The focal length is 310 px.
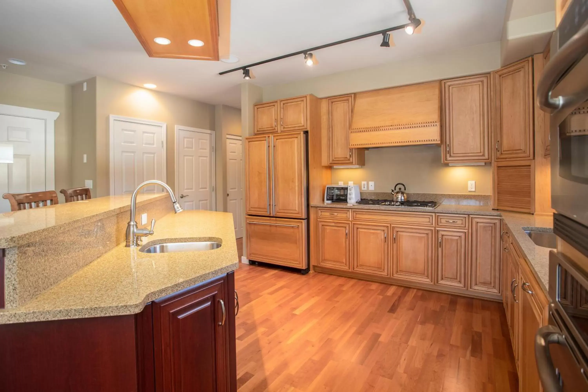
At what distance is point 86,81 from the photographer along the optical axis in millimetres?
4195

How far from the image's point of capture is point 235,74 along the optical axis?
404cm

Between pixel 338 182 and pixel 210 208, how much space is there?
262 cm

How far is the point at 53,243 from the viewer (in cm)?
114

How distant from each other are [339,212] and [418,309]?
138 centimetres

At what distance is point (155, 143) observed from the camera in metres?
4.80

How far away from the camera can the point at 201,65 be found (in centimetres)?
369

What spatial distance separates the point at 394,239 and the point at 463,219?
72cm

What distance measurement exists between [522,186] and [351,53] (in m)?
2.17

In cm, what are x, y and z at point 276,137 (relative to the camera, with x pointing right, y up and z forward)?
(-23, 76, 409)

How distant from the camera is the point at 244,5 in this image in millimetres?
2469

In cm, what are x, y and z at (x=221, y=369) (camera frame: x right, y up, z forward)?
(-33, -78, 140)

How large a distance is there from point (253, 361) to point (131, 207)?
130 centimetres

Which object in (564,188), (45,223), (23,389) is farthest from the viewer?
(45,223)

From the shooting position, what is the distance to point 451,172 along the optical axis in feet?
12.0

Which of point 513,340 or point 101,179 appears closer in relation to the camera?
point 513,340

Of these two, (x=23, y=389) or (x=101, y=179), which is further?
(x=101, y=179)

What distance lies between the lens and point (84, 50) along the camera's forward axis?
10.7 feet

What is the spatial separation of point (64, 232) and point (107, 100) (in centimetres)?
363

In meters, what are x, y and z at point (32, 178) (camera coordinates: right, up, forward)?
(-3.44, 0.23, 4.10)

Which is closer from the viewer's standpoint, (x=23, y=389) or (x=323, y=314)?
(x=23, y=389)

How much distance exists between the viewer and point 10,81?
389 centimetres

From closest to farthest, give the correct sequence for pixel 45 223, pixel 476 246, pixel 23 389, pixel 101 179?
pixel 23 389
pixel 45 223
pixel 476 246
pixel 101 179
